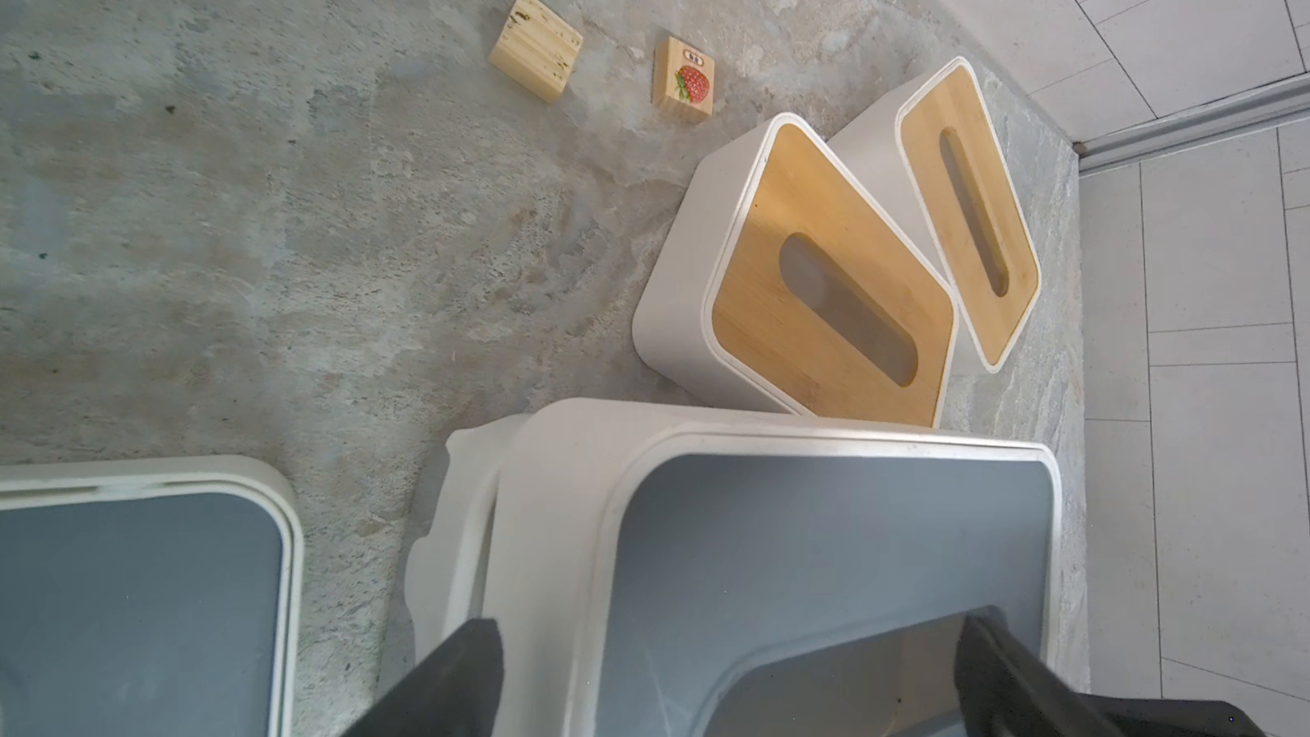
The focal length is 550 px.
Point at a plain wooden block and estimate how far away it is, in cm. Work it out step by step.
Location: (540, 41)
Edges: (516, 80), (558, 16)
Apparent size = √((558 - 516)² + (80 - 16)²) = 77 px
Physical size ≈ 3.2 cm
Distance from the camera = focal length · physical size / apparent size = 550 · 3.2 / 77 = 22.9 cm
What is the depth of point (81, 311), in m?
0.15
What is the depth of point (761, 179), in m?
0.25
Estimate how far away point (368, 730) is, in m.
0.07
